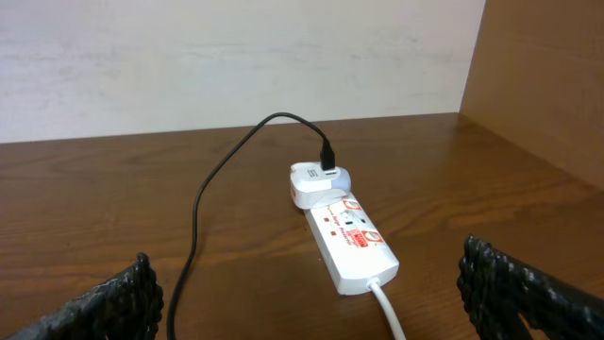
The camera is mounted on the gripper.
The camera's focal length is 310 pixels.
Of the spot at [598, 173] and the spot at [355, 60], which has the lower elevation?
The spot at [598, 173] is lower.
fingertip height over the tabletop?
I'd estimate 0.167m.
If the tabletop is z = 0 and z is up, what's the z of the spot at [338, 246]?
It's 0.026m up.
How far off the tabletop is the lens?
It's 0.245m up.
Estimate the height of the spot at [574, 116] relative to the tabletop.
Its height is 0.084m.
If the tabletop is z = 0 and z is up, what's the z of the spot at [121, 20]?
Its height is 0.194m.
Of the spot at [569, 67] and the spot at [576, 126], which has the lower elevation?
The spot at [576, 126] is lower.
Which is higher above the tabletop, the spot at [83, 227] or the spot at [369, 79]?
It's the spot at [369, 79].
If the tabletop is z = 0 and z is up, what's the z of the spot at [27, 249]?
It's 0.000m up.
